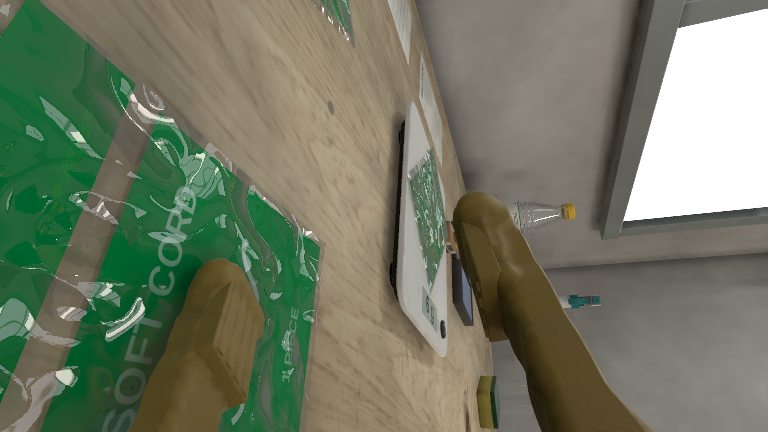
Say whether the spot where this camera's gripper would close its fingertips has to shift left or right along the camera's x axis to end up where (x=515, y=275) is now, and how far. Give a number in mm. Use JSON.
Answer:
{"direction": "right", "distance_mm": 40}

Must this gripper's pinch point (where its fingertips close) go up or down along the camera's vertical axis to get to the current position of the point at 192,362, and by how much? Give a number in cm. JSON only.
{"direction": "down", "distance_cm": 1.9}

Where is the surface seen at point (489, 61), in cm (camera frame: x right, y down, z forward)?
(17.7, -25.9, 67.9)

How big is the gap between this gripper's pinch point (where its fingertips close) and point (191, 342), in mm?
53

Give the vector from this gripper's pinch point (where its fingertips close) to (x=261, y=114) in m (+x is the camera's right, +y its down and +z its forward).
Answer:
(-0.044, -0.061, 0.044)

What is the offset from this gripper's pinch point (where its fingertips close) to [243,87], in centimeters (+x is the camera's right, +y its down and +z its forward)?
(-4.9, -7.0, 3.4)

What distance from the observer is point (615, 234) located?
1.027 meters

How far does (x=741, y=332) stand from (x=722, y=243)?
0.233 meters

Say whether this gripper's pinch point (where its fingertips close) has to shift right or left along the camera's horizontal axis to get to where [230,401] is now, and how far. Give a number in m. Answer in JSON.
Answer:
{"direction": "left", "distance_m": 0.030}

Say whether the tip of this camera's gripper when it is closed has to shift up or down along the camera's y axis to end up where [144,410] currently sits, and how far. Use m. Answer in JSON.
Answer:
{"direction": "down", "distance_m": 0.025}

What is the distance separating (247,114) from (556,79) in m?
0.667

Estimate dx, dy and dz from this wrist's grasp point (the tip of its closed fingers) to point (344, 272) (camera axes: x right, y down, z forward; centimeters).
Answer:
(-1.4, 1.8, 10.9)

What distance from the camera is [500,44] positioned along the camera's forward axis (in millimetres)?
652

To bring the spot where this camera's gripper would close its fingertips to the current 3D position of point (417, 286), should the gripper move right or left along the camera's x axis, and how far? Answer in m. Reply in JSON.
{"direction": "right", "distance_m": 0.037}

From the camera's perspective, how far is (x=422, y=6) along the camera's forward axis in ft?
1.995

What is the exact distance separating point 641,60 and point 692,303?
0.829 m

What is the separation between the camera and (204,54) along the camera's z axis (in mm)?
148

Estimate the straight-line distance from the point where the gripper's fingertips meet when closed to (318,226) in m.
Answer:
0.088

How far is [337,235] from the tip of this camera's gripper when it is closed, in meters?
0.107

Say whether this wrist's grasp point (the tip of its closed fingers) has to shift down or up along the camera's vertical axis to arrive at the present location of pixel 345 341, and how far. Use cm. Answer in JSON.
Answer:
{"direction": "down", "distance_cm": 5.6}
